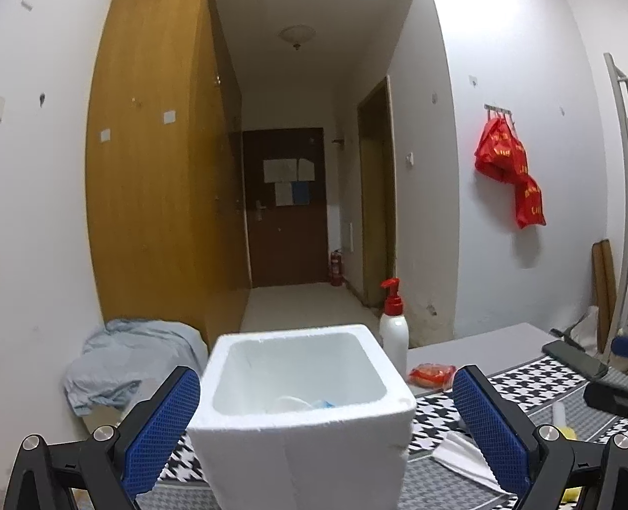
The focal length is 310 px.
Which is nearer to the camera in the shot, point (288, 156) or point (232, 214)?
point (232, 214)

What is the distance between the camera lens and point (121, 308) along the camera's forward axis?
4.351 ft

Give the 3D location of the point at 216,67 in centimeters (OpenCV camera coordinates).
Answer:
(-68.6, -131.9, 176.3)

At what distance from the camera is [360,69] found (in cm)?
257.9

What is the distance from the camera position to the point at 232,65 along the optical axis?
261.2 cm

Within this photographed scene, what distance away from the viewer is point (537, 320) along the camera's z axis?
154.9 cm

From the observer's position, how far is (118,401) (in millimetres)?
854

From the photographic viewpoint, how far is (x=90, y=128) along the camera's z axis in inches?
45.24

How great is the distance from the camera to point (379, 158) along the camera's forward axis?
2.76 metres

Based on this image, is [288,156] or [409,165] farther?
[288,156]

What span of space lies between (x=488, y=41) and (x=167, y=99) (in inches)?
69.34

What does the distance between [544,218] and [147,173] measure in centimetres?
207.4

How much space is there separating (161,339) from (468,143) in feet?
5.65

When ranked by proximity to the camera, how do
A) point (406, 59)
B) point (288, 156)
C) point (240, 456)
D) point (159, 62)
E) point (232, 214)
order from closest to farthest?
point (240, 456), point (159, 62), point (406, 59), point (232, 214), point (288, 156)

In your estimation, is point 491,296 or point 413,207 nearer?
point 491,296

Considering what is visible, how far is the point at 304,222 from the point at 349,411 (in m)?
3.76

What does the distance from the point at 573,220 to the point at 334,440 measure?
2.17m

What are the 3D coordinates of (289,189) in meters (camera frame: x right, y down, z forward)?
(-0.307, -0.834, 3.828)

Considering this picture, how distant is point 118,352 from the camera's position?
107.7 centimetres

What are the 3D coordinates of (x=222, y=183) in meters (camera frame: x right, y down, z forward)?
(-0.703, -0.558, 2.254)

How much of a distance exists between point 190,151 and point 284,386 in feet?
4.16

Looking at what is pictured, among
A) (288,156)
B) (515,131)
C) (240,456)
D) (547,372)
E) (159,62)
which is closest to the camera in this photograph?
(240,456)

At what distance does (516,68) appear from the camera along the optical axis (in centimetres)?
127.9
